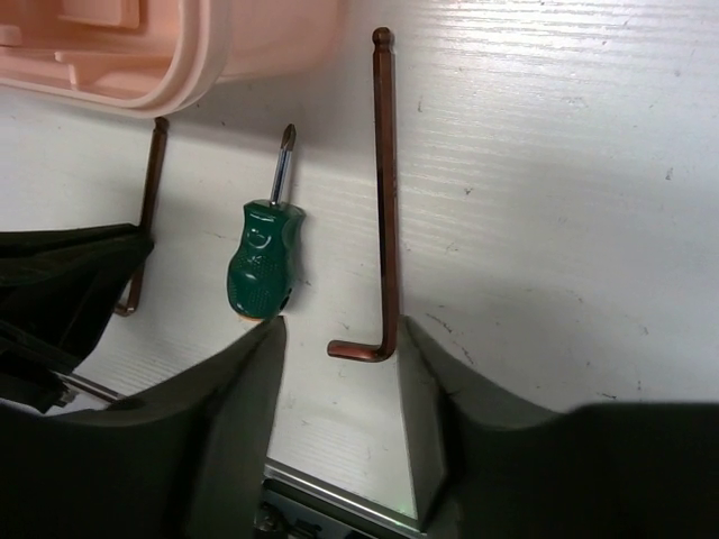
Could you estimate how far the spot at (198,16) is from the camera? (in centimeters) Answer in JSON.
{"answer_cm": 9}
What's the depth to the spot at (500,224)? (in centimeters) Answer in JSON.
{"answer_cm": 19}
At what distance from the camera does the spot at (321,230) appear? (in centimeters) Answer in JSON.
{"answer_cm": 23}
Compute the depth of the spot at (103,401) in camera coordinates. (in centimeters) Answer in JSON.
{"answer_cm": 35}
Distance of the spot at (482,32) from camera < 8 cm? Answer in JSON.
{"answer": false}
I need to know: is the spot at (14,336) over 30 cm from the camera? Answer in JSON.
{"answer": false}
